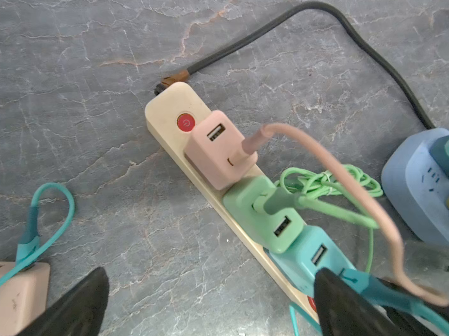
To move the blue rounded socket block at column 417, row 185 onto the spot of the pink USB charger block at column 215, row 137 by the shortest path, which way does it go in the image, right or left? -> Left
Is the blue rounded socket block at column 417, row 185's pixel column index in the image higher than the pale green charger block at column 275, row 230's? -> Yes
In top-left-origin pixel coordinates, is the y of the pink USB charger block at column 215, row 137 minus the y of the pale green charger block at column 275, row 230 negative or positive? -> Negative
